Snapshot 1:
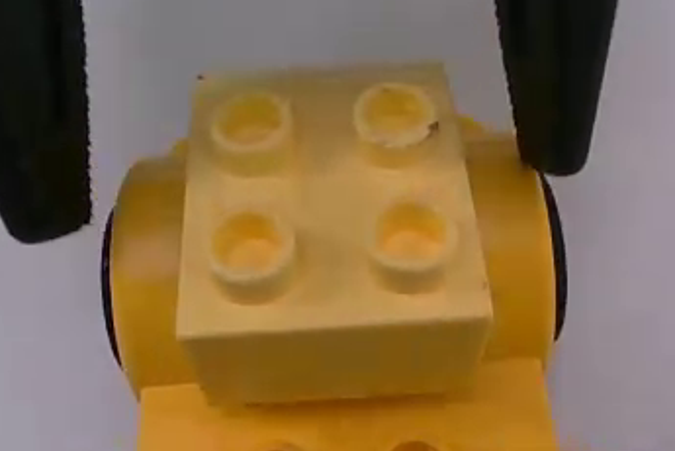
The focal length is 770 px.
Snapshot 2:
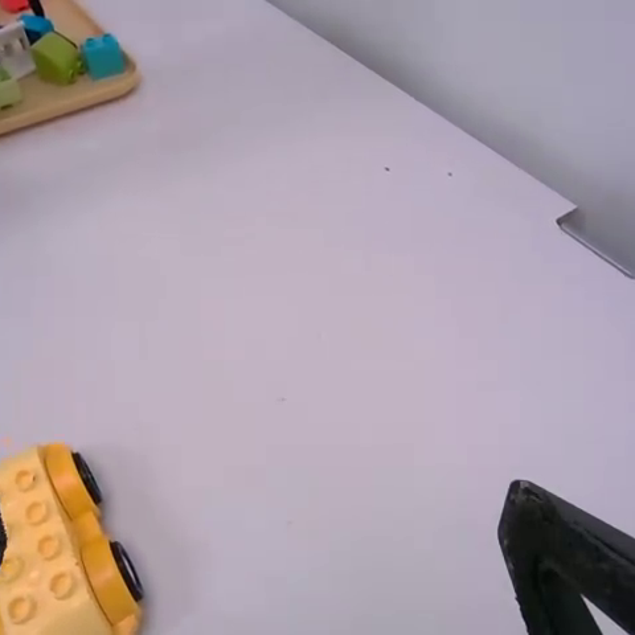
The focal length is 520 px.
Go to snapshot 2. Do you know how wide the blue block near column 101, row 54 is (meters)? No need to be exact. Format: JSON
{"estimate_m": 0.04}
